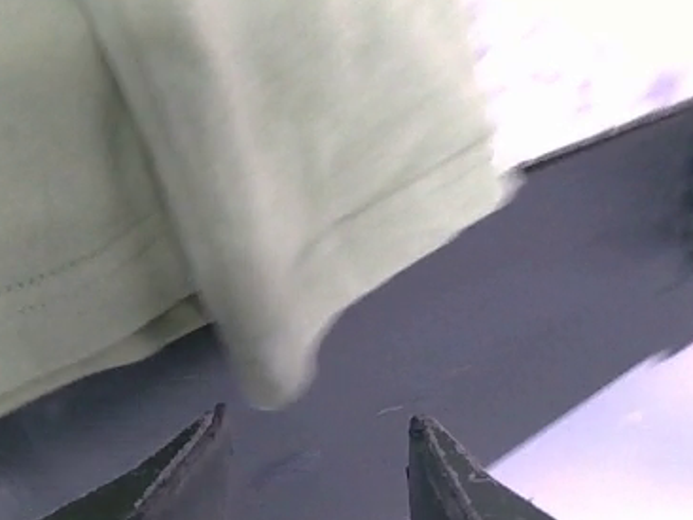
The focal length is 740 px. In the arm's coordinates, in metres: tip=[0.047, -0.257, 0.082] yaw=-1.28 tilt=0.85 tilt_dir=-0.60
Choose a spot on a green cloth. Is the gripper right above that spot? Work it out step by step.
Green cloth: at (61, 116)
Going straight down, the gripper lands at: (154, 329)
Gap right in the image ≈ -0.017 m
Gap up in the image ≈ 0.056 m
Image right, in the arm's axes = (cos(yaw), sin(yaw)) = (cos(-1.28), sin(-1.28)) = (0.287, -0.958)
Image up, in the arm's axes = (-sin(yaw), cos(yaw)) = (0.958, 0.287)
Move = gap right × image right + gap up × image up = -0.017 × (0.287, -0.958) + 0.056 × (0.958, 0.287) = (0.049, 0.032) m
New position = tip + move = (0.047, -0.257) + (0.049, 0.032) = (0.096, -0.225) m
Length of the move = √(0.049² + 0.032²) = 0.059 m
Lined up (within 0.02 m)? 0.059 ≥ 0.02, so no
